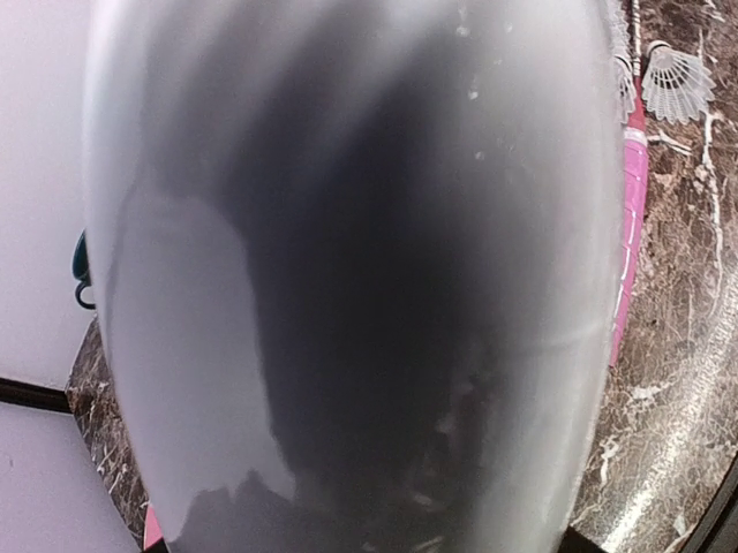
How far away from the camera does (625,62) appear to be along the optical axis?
0.249 metres

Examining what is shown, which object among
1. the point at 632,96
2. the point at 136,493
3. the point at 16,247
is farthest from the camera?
the point at 16,247

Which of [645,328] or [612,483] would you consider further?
[645,328]

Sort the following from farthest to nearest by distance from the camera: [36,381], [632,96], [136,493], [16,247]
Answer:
[36,381]
[16,247]
[136,493]
[632,96]

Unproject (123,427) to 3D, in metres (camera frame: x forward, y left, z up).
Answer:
(0.413, 0.295, -0.188)

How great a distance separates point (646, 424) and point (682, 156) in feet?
0.651

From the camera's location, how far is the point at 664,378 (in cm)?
19.1

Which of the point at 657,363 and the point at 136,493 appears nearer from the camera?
the point at 657,363

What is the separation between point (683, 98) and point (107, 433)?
0.731m

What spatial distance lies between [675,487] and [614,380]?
8.5 cm

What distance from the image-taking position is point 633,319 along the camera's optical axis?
21.3 cm

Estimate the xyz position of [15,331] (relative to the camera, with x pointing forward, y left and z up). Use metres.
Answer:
(0.455, 0.541, -0.084)

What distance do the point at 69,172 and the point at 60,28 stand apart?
0.207 meters

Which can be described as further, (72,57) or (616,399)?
(72,57)

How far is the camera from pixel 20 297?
447mm

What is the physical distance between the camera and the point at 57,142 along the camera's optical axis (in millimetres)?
413

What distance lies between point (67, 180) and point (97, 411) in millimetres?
332

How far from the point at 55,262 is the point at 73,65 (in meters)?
0.289

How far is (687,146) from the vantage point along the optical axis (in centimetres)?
22.0

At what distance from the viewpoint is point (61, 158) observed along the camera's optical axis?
428 mm

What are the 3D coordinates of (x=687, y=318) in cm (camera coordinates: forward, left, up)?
(19.4, -21.3, -2.6)

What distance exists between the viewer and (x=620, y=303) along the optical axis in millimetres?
202

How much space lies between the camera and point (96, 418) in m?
0.451
